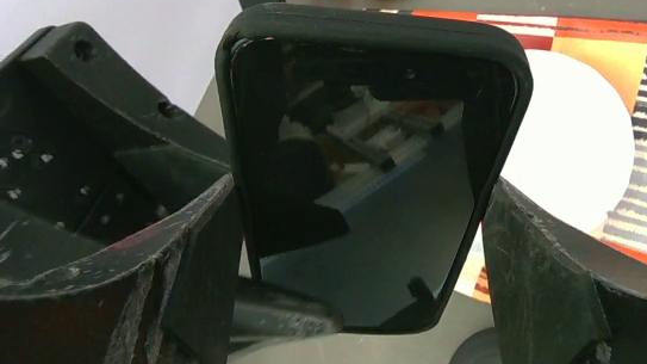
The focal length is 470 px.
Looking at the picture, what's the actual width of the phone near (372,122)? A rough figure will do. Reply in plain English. Side to side, the width of the phone near (372,122) is about 73 mm.
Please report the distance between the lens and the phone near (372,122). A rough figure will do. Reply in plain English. Looking through the camera, the phone near (372,122) is about 118 mm away.
